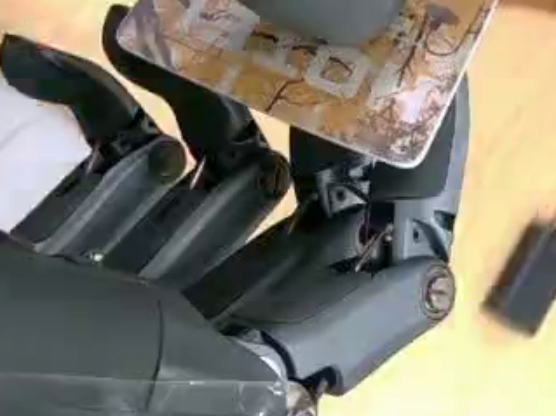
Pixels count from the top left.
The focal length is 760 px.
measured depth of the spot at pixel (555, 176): 0.479 m
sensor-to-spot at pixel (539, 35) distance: 0.422 m
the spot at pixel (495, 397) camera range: 0.513 m
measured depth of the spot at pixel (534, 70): 0.430 m
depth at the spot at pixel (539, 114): 0.449 m
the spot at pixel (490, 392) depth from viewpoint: 0.508 m
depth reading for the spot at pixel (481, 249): 0.461 m
